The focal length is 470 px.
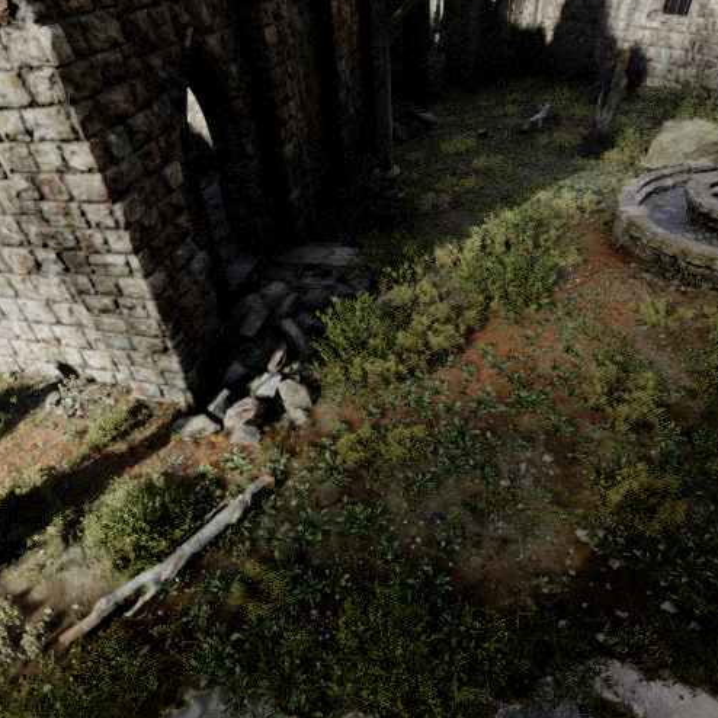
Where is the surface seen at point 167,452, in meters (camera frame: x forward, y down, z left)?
(6.55, 1.36, 2.79)

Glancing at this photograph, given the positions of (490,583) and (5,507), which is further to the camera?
(5,507)

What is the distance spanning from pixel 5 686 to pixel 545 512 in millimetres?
5992

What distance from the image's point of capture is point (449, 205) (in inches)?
466

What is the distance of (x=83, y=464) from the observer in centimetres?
655

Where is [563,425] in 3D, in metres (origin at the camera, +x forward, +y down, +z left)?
(6.19, 0.84, -2.57)

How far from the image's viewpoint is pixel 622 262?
8.87m

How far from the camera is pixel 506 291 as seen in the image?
8323mm

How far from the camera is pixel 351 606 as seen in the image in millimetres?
4728

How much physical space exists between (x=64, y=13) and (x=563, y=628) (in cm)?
745

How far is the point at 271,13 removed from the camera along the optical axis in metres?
8.08

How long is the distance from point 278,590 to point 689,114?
16.8 metres

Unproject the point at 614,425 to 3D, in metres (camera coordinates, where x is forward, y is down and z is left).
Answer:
(6.21, 0.84, -3.20)

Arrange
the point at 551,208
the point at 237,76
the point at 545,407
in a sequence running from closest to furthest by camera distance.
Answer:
the point at 545,407 → the point at 237,76 → the point at 551,208

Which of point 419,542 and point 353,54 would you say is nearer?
point 419,542

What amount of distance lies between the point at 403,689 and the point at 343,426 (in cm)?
319

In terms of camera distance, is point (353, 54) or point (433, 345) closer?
point (433, 345)

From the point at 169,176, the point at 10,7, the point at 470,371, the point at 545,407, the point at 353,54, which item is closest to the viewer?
the point at 10,7

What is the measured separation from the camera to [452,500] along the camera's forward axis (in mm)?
5634

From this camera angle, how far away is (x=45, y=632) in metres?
4.89

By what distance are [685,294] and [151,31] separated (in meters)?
8.84

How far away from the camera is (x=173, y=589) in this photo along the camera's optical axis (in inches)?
200

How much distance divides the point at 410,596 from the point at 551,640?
131 centimetres
